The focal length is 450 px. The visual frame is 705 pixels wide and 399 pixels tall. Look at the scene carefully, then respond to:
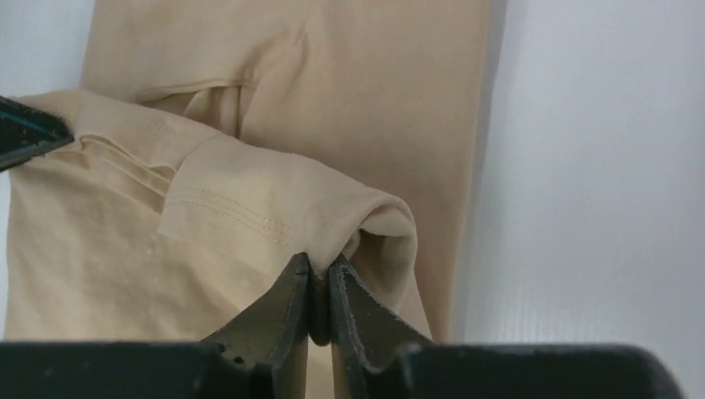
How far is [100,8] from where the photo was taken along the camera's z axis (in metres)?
0.279

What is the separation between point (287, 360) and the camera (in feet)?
0.221

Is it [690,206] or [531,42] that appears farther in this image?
[531,42]

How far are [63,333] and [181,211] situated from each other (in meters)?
0.125

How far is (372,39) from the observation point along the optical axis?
0.220m

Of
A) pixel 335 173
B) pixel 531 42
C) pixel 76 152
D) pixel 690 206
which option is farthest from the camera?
pixel 76 152

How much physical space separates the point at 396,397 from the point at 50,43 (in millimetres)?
354

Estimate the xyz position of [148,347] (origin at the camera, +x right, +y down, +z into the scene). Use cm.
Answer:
(-1.6, 1.1, 3.3)

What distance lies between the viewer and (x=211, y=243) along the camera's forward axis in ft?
0.582

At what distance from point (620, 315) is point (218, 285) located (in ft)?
0.568

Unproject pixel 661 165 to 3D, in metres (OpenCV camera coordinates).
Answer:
(0.123, -0.013, 0.187)

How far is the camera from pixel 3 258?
284 mm

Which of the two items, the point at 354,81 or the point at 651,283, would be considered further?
the point at 354,81

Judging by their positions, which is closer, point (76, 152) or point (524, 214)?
point (524, 214)

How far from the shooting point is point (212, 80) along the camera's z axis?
233mm

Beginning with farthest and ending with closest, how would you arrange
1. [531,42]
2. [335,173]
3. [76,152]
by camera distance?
[76,152] → [531,42] → [335,173]

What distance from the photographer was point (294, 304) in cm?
9.8

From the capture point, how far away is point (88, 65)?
27.4 cm

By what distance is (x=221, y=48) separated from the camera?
0.775ft

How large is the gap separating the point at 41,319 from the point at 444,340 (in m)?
0.221

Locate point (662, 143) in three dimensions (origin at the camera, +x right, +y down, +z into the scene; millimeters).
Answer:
(123, -22, 188)

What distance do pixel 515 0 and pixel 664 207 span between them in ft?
0.357

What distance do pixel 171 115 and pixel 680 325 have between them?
235 millimetres
